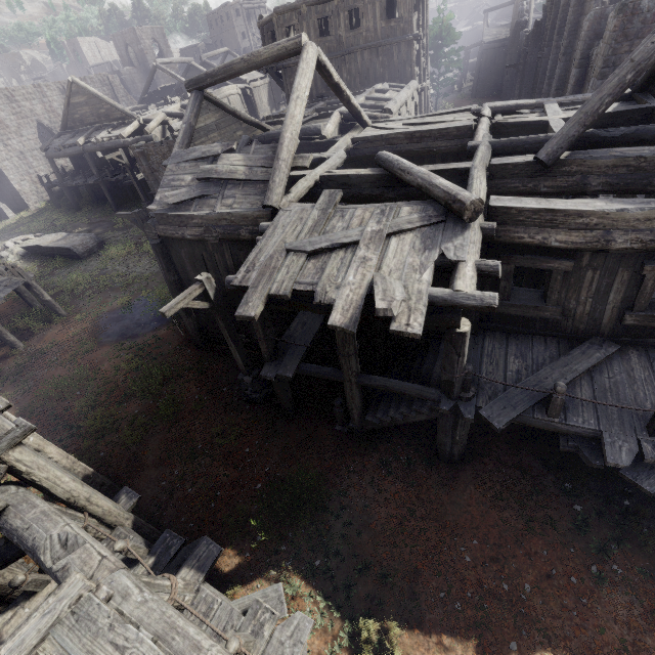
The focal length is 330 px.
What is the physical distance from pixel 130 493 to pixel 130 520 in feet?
1.74

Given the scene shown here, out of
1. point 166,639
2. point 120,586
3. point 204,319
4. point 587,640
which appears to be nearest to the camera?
point 166,639

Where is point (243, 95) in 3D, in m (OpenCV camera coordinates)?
(-9.37, -25.72, 36.34)

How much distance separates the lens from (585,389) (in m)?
6.56

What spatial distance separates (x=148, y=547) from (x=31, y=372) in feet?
38.0

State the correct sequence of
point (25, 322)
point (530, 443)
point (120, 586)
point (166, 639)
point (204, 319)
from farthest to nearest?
1. point (25, 322)
2. point (204, 319)
3. point (530, 443)
4. point (120, 586)
5. point (166, 639)

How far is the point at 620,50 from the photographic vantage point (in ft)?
37.3

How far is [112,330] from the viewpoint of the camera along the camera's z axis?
593 inches

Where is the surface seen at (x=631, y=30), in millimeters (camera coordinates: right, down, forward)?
(10241, -10000, 11016)

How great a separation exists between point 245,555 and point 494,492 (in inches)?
239

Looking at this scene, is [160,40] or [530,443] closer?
[530,443]

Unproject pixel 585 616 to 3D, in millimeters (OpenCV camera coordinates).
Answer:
(4682, 5238, 5934)

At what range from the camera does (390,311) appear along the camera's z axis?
16.0 feet

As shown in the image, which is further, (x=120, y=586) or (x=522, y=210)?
(x=522, y=210)

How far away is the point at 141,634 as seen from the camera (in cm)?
341

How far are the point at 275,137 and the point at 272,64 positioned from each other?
17188 mm

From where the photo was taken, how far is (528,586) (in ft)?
21.0

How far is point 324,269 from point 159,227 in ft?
22.6

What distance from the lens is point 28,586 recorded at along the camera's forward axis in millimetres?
5738

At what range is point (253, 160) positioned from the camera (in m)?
9.31

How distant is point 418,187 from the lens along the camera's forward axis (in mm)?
7426

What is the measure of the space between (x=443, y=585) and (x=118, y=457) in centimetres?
967
